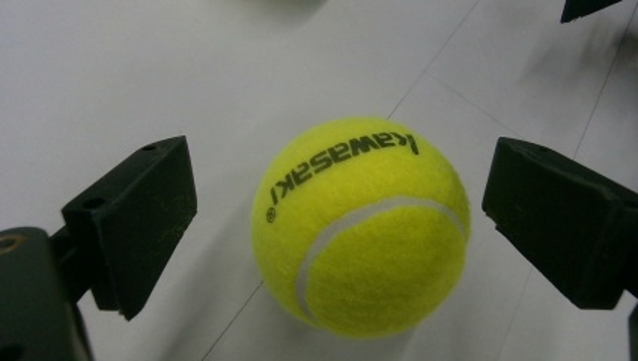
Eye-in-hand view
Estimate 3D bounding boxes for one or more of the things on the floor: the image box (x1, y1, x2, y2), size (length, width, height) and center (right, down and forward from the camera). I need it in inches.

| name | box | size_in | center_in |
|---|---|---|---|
| yellow tennis ball | [251, 117, 469, 337] | [2.2, 2.0, 2.5] | [0.3, 0.7, 4.0] |

